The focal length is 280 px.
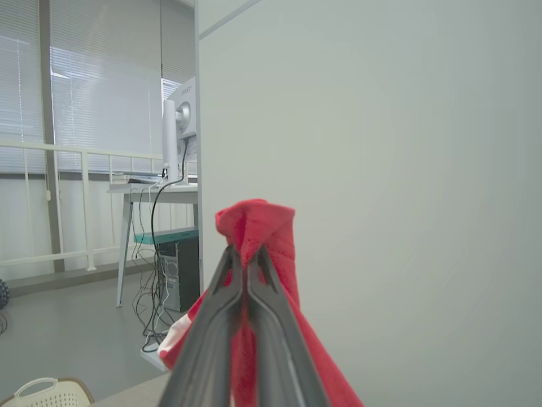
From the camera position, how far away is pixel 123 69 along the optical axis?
2186 millimetres

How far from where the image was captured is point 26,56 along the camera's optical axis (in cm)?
174.2

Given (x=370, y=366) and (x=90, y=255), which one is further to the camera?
(x=90, y=255)

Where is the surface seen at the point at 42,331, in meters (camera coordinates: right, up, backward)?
(-1.231, -0.687, -1.304)

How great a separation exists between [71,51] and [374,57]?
2281 mm

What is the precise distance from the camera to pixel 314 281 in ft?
2.213

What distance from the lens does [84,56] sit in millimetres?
1991

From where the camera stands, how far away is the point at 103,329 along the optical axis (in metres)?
1.382

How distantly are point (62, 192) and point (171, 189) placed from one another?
1457 mm

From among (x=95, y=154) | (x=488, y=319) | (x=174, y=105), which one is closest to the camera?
(x=488, y=319)

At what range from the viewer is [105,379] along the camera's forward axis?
99.8 centimetres

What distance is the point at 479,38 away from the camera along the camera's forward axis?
1.581 ft

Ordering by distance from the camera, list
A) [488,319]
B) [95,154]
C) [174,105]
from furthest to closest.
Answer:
1. [95,154]
2. [174,105]
3. [488,319]

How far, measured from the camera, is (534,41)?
0.439 m

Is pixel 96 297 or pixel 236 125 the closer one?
pixel 236 125

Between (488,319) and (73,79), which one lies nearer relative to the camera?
(488,319)

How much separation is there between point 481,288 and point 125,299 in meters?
1.917

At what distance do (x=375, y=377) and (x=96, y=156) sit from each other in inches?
90.55

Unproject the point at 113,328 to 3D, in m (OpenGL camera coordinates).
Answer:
(-0.868, -0.687, -1.389)

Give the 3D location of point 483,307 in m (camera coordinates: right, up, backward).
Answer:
(0.348, -0.171, -0.473)

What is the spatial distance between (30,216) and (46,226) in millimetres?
128

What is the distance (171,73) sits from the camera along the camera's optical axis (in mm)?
2471

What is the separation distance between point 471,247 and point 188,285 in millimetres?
1559
